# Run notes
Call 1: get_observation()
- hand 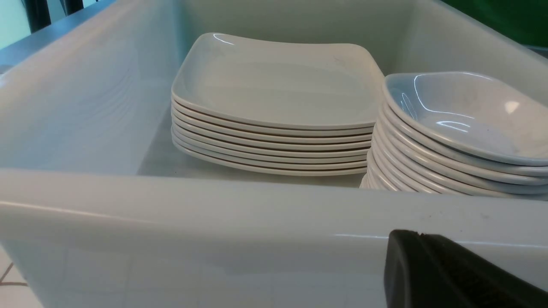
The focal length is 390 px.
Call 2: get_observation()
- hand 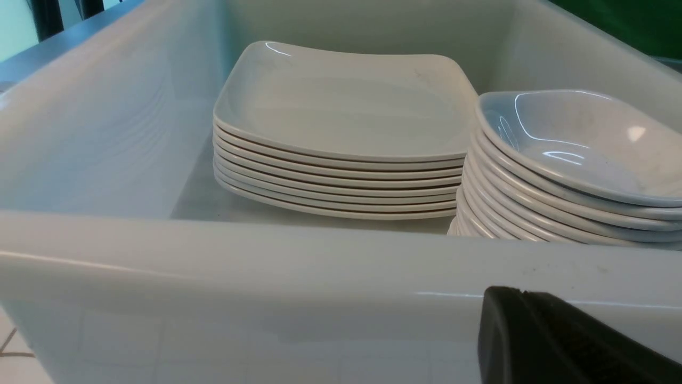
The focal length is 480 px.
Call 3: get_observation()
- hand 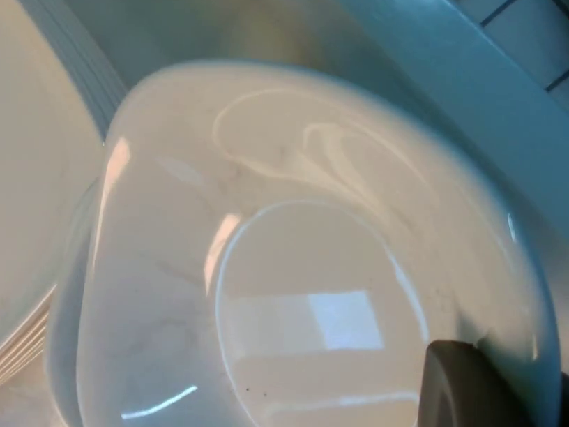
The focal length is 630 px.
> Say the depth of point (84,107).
Roughly 260 mm
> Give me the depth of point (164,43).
Roughly 315 mm
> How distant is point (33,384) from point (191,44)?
Roughly 204 mm
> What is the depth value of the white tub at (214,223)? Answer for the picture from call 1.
Roughly 132 mm
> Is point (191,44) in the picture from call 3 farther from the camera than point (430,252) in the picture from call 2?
Yes
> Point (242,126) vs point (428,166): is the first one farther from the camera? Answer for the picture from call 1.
Yes
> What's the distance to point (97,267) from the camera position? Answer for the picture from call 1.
Roughly 150 mm
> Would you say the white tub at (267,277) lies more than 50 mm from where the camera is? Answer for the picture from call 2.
Yes
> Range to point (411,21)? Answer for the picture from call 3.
Roughly 154 mm
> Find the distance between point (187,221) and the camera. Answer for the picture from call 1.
Roughly 132 mm
